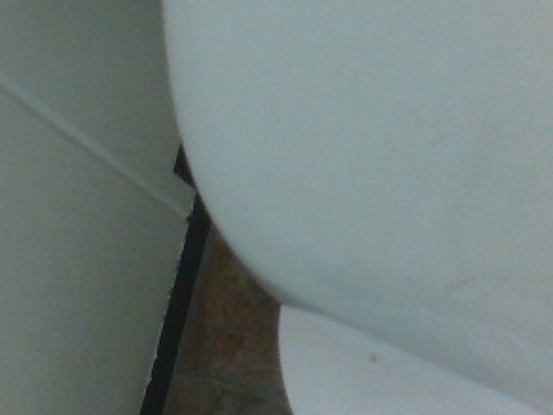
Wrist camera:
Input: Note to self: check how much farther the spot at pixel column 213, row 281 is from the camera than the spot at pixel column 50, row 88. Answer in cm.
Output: 36
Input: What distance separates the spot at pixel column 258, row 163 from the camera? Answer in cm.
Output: 16
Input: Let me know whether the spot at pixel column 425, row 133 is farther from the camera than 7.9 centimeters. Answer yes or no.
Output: yes
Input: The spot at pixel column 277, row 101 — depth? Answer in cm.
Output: 16
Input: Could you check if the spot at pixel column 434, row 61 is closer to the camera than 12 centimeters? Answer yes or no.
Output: no
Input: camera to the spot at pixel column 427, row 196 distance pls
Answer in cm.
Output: 16
